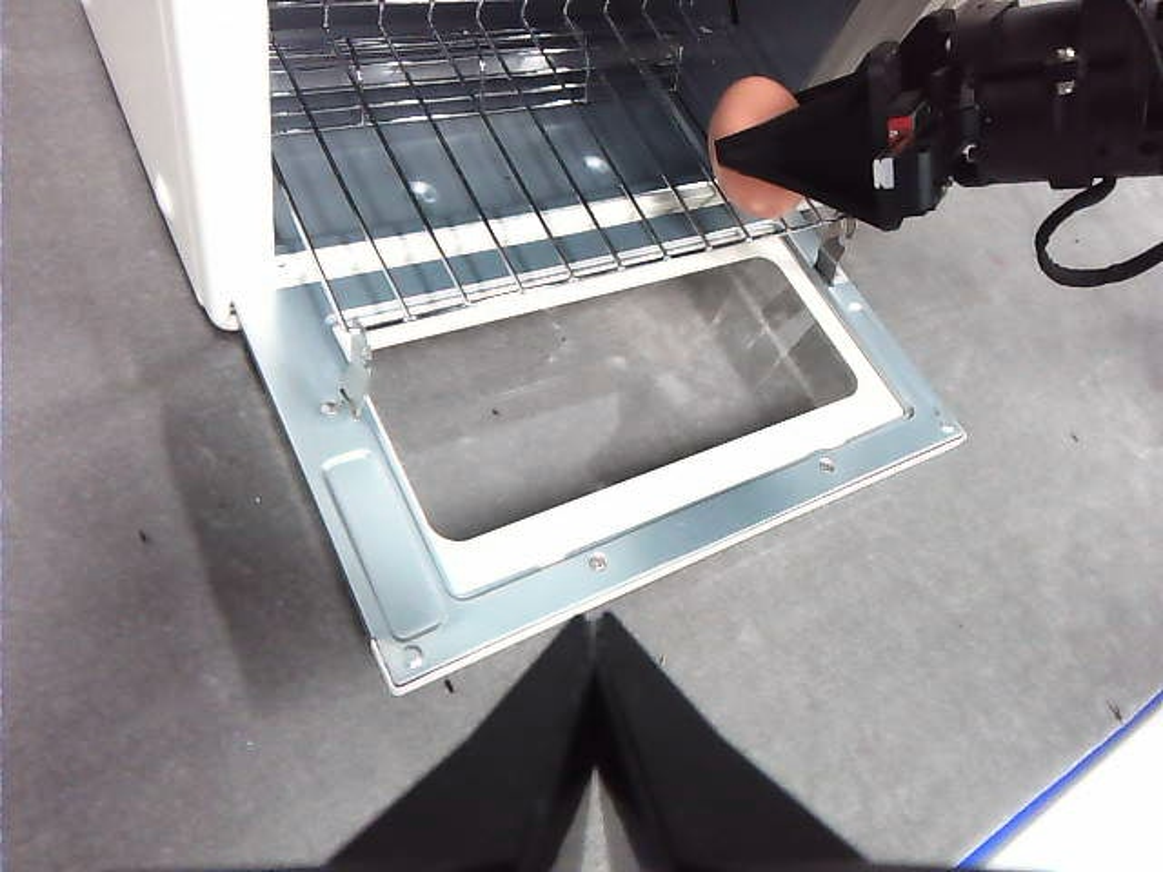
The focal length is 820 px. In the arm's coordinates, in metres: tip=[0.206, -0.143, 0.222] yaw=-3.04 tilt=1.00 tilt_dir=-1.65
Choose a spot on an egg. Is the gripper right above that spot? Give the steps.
Egg: pixel (753, 104)
Spot straight below the gripper: (438, 859)
Error right in the image ≈ 0.089 m
Error up in the image ≈ 0.274 m
Image right, in the arm's axes = (cos(yaw), sin(yaw)) = (cos(-3.04), sin(-3.04)) = (-0.995, -0.101)
Image up, in the arm's axes = (-sin(yaw), cos(yaw)) = (0.101, -0.995)
Move = error right * image right + error up * image up = 0.089 * (-0.995, -0.101) + 0.274 * (0.101, -0.995) = (-0.061, -0.282) m
Goal = tip + move = (0.206, -0.143) + (-0.061, -0.282) = (0.145, -0.425) m
Length of the move = sqrt((-0.061)^2 + (-0.282)^2) = 0.289 m
Lined up (within 0.02 m)? 0.289 >= 0.02, so no
